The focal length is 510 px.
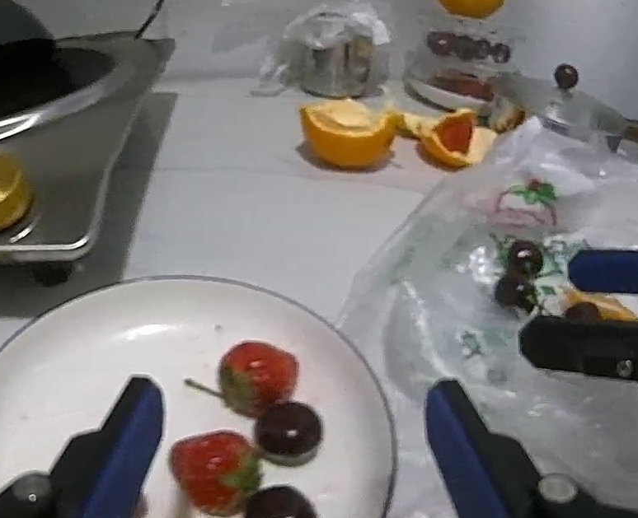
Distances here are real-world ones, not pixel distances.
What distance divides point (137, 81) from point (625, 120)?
0.509 m

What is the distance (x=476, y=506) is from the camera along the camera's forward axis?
0.270 feet

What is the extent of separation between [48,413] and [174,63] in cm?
55.9

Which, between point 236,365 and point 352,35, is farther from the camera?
point 352,35

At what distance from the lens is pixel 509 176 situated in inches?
12.36

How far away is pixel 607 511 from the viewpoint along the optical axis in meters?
0.071

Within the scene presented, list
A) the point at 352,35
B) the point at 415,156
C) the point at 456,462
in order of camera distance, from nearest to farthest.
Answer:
the point at 456,462 < the point at 415,156 < the point at 352,35

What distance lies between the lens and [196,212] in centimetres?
37.7

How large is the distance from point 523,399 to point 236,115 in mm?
432

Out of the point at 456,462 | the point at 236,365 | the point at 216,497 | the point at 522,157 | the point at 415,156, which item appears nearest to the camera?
the point at 456,462

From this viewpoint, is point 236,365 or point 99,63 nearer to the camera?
point 236,365

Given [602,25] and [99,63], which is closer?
[99,63]

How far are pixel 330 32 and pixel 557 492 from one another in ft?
1.851

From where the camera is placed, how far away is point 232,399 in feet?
0.700

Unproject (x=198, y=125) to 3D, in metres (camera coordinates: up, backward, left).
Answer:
(0.143, -0.516, 0.128)

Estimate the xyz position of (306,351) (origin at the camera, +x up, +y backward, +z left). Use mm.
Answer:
(-44, -241, 6)

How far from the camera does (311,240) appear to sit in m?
0.357

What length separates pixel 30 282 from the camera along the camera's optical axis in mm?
293

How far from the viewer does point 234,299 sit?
0.838 ft

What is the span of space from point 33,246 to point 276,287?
0.149 m

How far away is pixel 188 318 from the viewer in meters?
0.255

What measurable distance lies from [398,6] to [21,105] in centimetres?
54.7

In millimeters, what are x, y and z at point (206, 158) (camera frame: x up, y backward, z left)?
(93, -454, 104)
